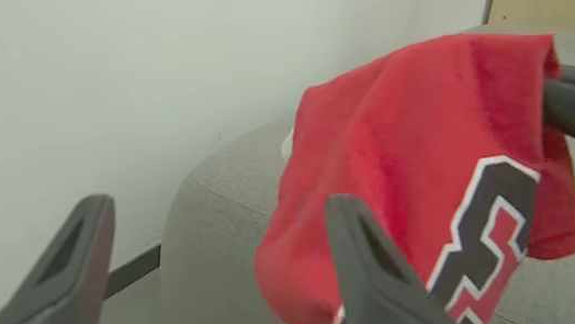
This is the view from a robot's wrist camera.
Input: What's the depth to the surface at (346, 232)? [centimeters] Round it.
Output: Depth: 10 centimeters.
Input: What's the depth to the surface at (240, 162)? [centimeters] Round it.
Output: Depth: 63 centimeters.
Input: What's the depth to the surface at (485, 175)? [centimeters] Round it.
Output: Depth: 21 centimeters.
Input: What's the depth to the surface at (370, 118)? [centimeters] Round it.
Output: Depth: 22 centimeters.
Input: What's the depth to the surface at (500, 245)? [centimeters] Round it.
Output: Depth: 21 centimeters.
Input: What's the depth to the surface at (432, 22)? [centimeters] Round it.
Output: Depth: 173 centimeters.
